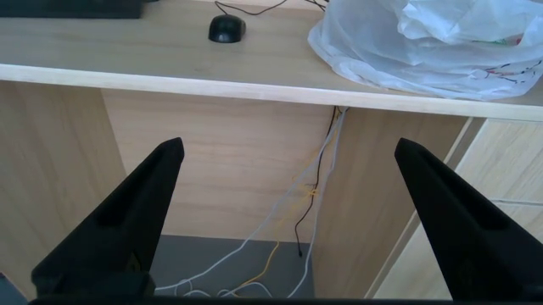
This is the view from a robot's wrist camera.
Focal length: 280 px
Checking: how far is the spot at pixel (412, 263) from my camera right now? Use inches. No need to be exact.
About 20 in.
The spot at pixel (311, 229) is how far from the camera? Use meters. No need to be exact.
About 1.11 m.
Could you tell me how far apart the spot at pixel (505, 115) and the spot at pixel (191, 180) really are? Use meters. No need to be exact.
About 0.91 m.
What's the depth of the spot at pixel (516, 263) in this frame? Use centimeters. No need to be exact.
About 7 cm.
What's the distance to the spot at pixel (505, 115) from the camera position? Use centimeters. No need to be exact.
About 31 cm.
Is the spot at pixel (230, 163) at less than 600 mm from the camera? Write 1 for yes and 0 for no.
0
